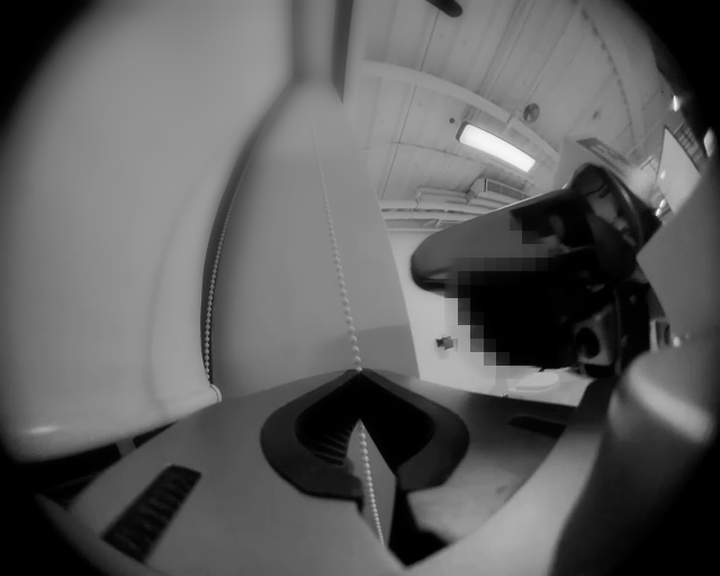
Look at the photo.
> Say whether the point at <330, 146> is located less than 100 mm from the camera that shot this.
nope
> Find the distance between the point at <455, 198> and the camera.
about 1895 mm
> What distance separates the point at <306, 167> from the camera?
about 264 mm
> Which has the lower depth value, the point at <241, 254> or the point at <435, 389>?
the point at <435, 389>
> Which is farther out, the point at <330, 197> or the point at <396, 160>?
the point at <396, 160>
